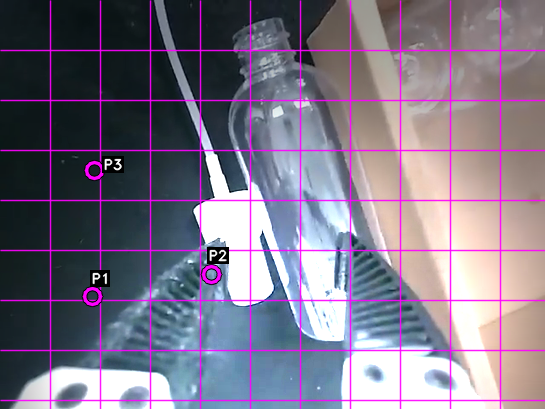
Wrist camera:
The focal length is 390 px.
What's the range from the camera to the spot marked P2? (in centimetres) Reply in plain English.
The spot marked P2 is at a depth of 11.3 cm.
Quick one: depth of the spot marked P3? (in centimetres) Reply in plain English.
From the lens, the spot marked P3 is about 14.7 cm away.
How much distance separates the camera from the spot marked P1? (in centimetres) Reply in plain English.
The estimated depth of the spot marked P1 from the camera is 15.5 cm.
